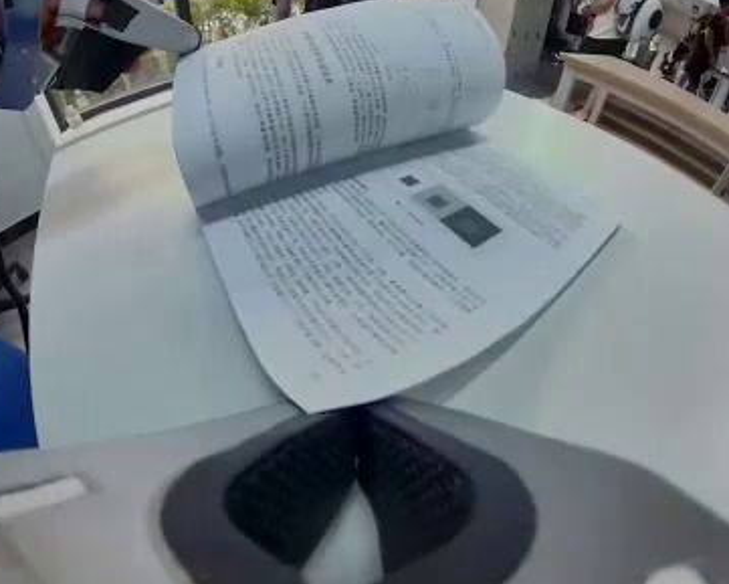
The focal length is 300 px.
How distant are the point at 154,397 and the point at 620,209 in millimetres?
357

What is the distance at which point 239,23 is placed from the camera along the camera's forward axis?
1519mm

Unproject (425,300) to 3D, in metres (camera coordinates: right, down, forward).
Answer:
(0.031, 0.005, 0.156)

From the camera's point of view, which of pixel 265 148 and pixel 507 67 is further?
pixel 507 67

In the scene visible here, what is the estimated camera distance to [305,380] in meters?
0.131

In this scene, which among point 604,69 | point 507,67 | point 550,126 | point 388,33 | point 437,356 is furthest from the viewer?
point 507,67

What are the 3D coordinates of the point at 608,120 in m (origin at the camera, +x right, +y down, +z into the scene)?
(2.799, -1.829, 2.529)

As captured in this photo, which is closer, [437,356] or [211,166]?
[437,356]

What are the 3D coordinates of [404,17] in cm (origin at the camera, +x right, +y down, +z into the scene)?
(3.1, -20.4, 17.1)

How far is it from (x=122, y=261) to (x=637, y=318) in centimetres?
33.3

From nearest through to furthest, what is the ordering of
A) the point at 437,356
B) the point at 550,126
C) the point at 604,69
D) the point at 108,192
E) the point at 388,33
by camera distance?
1. the point at 437,356
2. the point at 388,33
3. the point at 108,192
4. the point at 550,126
5. the point at 604,69

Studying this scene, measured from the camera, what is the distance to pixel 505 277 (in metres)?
0.165

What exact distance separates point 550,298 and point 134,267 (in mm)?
255

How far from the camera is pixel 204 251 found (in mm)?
177

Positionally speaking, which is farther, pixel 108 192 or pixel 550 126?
pixel 550 126

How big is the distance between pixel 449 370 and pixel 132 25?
11.26 inches

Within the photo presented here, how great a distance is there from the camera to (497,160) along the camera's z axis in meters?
0.237

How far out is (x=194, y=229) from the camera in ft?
0.621

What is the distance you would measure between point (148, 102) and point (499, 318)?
2248 mm

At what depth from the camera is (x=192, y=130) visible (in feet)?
0.519

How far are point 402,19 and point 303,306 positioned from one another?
0.218 meters

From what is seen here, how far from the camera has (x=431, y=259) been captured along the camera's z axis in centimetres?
17.1

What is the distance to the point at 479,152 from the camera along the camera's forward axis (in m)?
0.241
